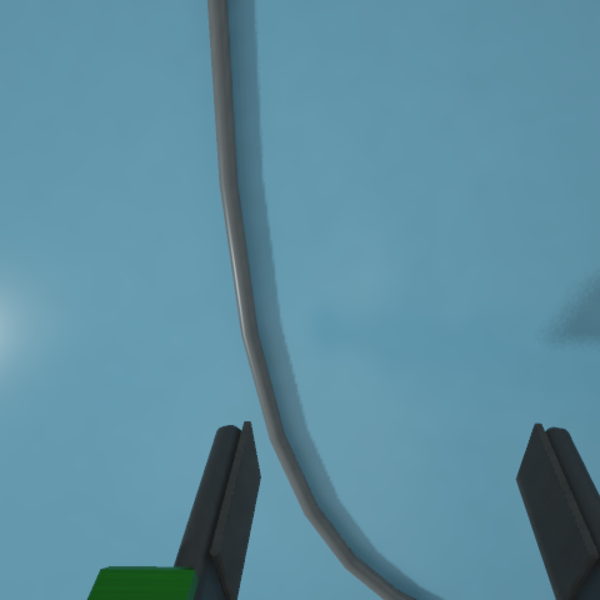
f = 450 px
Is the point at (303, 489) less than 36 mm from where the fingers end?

no

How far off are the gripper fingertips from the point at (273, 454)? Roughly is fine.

roughly 85 mm

